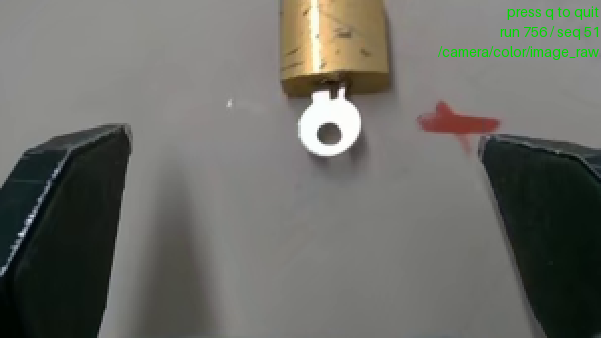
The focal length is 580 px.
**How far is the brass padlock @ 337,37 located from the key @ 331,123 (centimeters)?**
That's roughly 2 centimeters.

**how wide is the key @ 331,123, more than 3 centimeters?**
no

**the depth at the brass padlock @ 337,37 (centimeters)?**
Roughly 12 centimeters.

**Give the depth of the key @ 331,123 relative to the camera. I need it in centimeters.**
12 centimeters from the camera.

